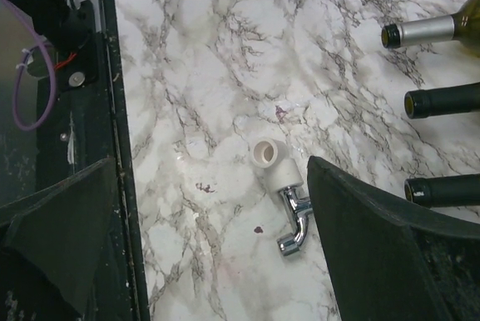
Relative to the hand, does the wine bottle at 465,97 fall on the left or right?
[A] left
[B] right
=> B
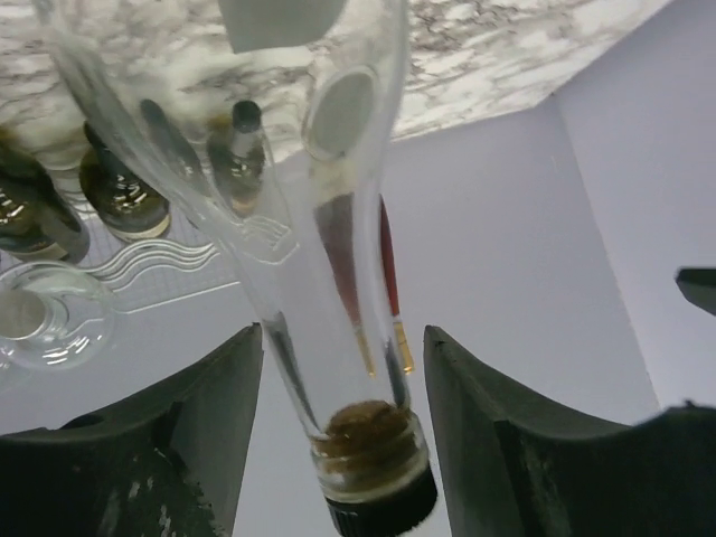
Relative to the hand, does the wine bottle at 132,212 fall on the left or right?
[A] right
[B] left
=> B
